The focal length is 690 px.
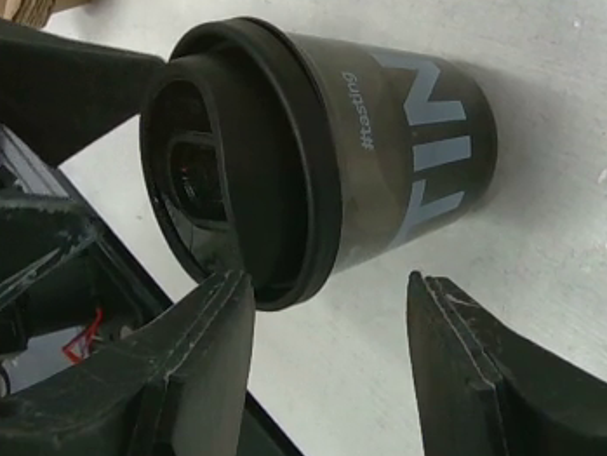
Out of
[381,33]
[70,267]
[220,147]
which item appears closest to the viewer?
[220,147]

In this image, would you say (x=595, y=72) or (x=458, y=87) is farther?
(x=458, y=87)

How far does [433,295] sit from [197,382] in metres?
0.05

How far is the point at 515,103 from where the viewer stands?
238 mm

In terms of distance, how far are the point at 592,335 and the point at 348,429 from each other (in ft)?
0.51

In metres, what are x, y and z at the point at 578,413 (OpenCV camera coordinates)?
(0.028, 0.019, 0.070)

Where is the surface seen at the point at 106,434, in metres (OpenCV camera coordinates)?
(-0.020, 0.021, 0.072)

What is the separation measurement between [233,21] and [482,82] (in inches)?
4.00

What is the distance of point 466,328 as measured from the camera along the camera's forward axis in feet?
0.36

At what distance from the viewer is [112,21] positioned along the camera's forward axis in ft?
1.65

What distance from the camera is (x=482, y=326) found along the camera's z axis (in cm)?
11.0

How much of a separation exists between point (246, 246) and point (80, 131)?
4.88 inches

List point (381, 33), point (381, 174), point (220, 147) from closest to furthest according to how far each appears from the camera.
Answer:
point (220, 147) → point (381, 174) → point (381, 33)

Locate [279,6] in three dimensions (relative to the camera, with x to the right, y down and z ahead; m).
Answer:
(-0.012, -0.112, 0.339)

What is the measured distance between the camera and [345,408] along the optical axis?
350 mm

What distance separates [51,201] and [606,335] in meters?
0.18

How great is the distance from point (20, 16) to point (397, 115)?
1.222 ft

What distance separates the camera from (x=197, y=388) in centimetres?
9.8

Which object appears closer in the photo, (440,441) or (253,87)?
(440,441)

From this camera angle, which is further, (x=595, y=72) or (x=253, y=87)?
(x=595, y=72)

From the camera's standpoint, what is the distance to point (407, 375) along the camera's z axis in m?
0.31

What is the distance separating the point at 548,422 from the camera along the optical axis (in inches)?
2.55

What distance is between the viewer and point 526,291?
249mm
